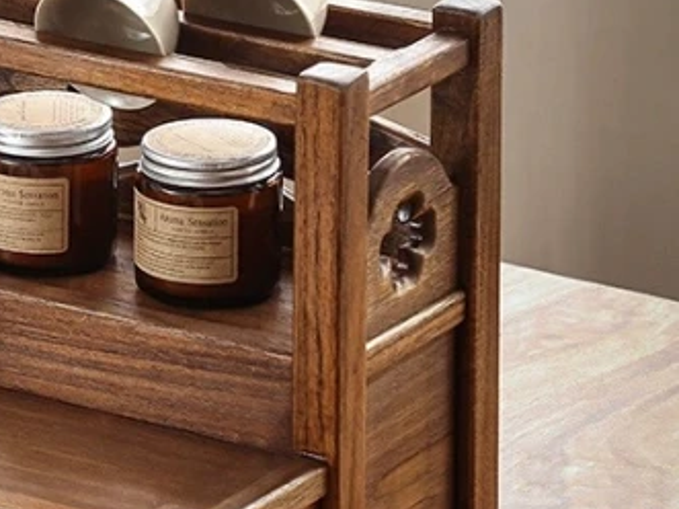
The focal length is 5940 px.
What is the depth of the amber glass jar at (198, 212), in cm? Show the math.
Opposite edges: (207, 117), (207, 307)
True size ≈ 8.6 cm
Size in the image = 307 − 117 = 190 px
Depth = focal length × true size / size in the image = 5940 × 8.6 / 190 = 268.9 cm
